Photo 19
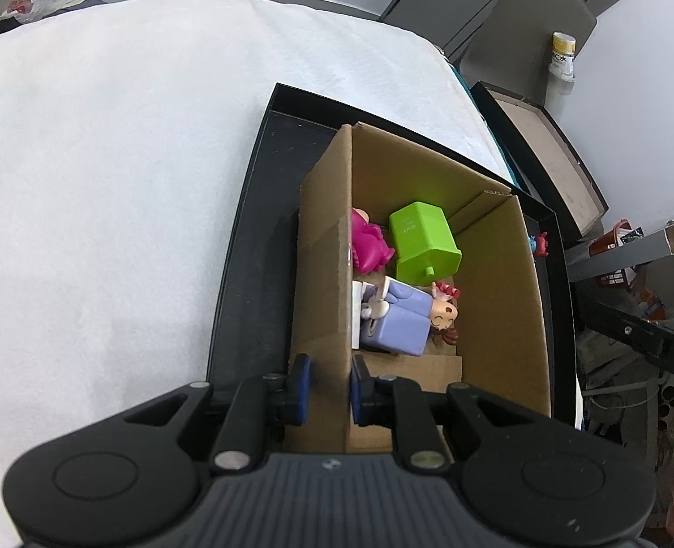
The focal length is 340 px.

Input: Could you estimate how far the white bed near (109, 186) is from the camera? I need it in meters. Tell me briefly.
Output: Somewhere near 0.211 metres.
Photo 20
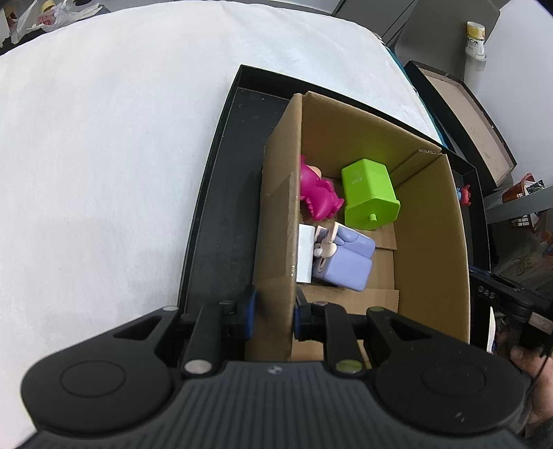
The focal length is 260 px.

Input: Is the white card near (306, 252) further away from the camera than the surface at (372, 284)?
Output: No
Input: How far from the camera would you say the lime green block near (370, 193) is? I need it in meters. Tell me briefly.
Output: It's 0.210 metres away.
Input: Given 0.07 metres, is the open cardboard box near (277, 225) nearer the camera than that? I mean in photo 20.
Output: No
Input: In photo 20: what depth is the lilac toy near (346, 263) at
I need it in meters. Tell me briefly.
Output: Roughly 0.192 metres.
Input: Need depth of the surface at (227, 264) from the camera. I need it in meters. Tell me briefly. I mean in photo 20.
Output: The depth is 0.217 metres.
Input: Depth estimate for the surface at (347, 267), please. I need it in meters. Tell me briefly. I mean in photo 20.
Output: The depth is 0.191 metres.
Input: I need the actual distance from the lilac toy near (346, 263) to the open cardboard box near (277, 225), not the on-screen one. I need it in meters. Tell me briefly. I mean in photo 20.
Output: Approximately 0.074 metres.
